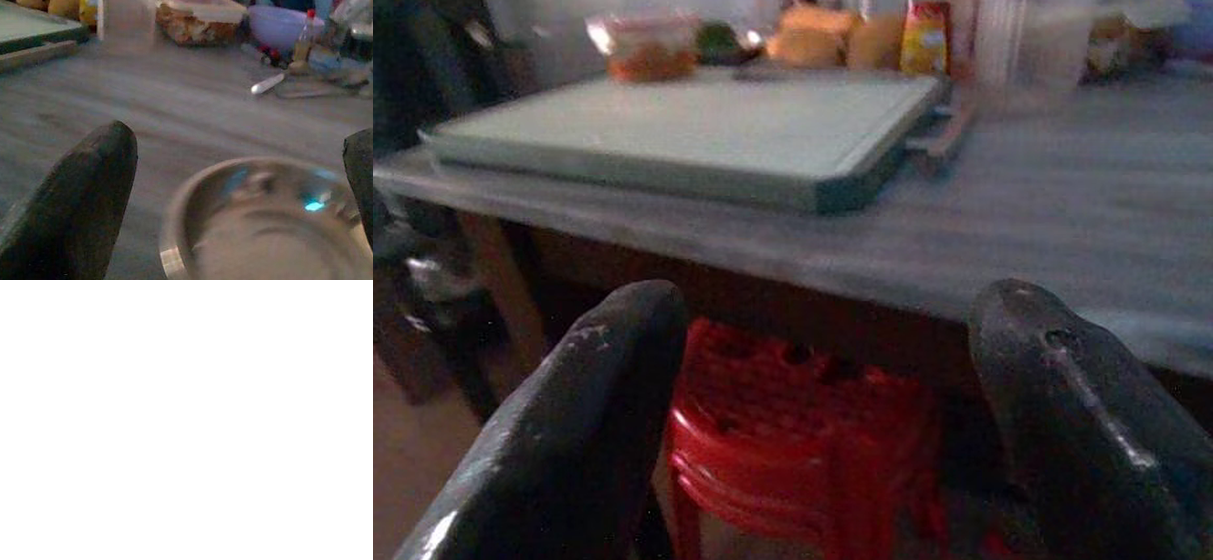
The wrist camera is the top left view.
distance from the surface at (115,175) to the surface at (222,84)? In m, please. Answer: 0.350 m
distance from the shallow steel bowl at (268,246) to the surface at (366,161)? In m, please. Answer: 0.134 m
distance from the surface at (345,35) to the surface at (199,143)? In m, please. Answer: 0.430 m
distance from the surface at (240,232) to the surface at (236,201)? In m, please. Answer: 0.023 m
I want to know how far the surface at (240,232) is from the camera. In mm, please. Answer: 209 mm
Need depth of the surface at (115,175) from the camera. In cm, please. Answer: 8.2 cm
